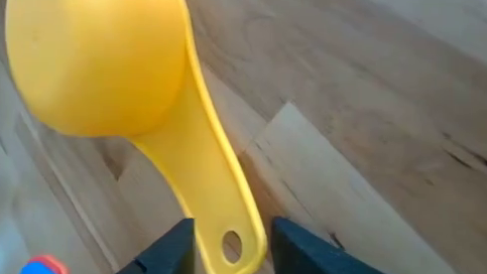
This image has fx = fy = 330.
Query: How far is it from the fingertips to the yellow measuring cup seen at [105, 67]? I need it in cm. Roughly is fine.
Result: 7
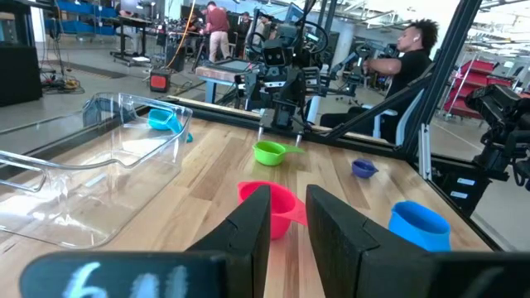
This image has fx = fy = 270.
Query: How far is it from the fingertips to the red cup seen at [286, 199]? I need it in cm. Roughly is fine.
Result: 27
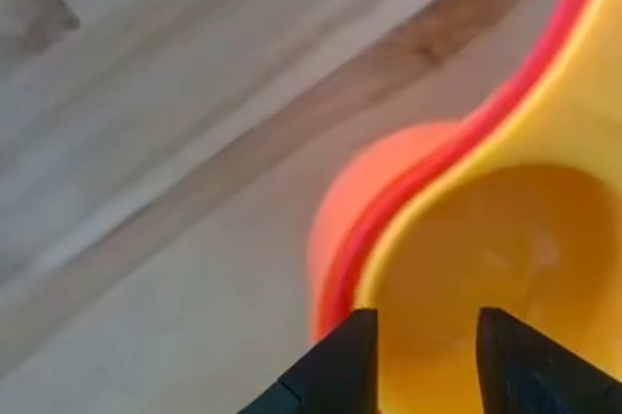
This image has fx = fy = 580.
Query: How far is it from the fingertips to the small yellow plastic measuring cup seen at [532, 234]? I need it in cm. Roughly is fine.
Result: 4
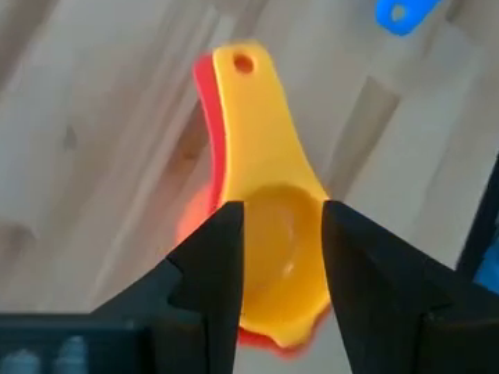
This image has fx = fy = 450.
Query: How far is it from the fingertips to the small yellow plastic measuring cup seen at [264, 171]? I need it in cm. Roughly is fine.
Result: 10
